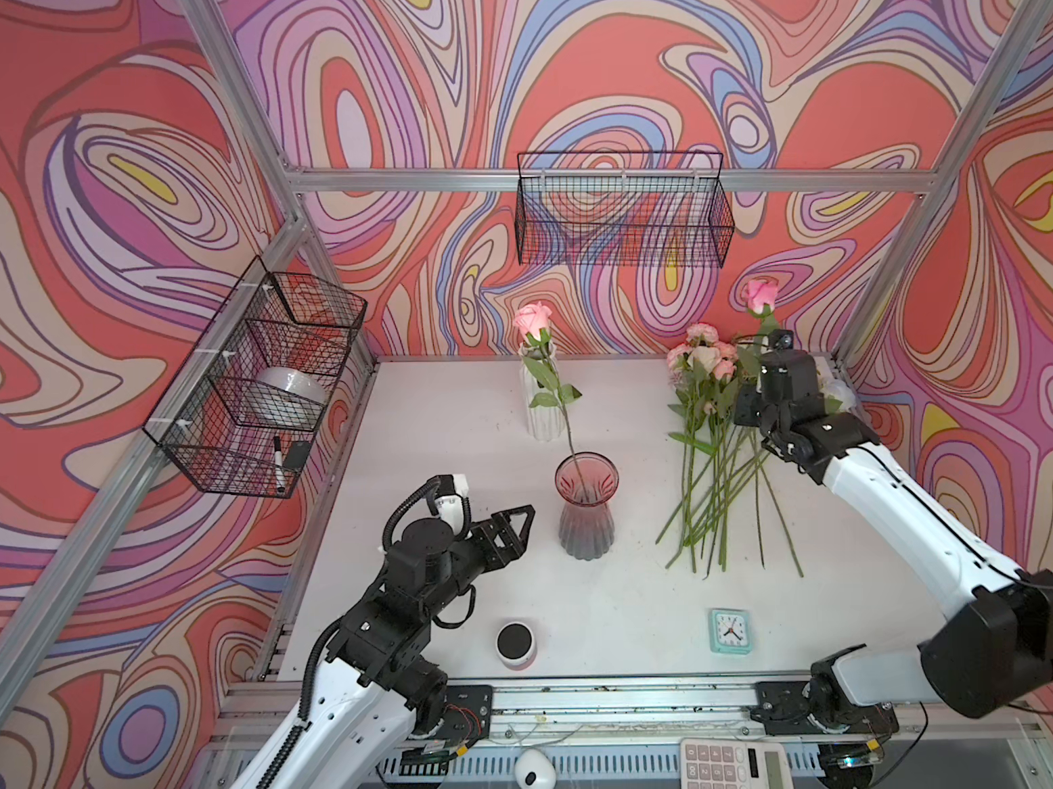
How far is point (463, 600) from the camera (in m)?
0.64
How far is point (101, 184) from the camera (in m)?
0.58
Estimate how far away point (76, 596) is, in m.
0.51
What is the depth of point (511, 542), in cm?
65.2
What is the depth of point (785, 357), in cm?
62.8
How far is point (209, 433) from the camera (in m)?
0.70
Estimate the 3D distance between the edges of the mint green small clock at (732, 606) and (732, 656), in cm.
7.5
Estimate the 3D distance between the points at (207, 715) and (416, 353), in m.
0.81
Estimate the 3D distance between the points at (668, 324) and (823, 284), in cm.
36.2
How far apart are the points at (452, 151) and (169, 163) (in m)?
0.42
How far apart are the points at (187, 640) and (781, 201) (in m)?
1.24
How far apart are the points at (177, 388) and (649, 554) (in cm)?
77.0
